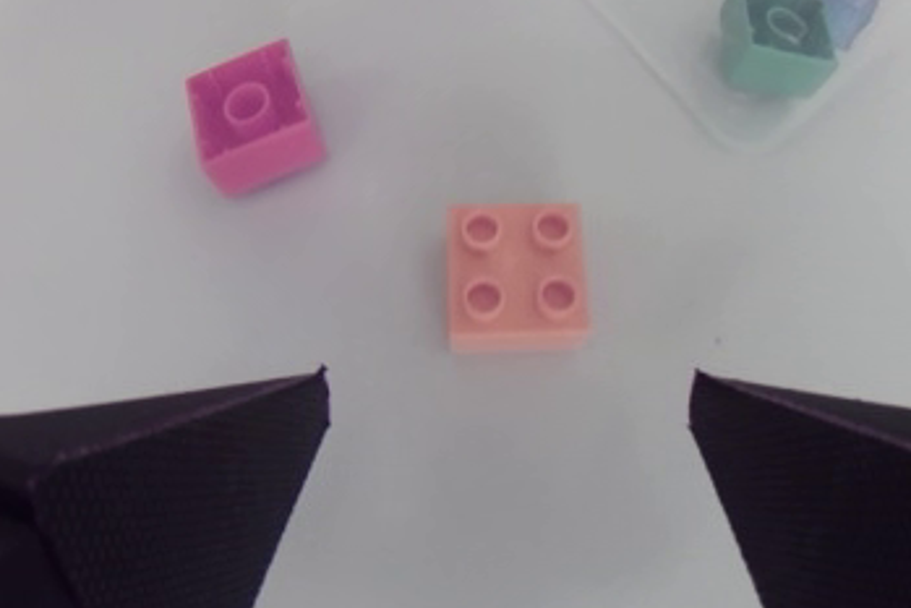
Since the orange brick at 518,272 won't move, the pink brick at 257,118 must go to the right in the image to meet it.
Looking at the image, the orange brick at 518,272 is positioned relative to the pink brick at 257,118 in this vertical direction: down.
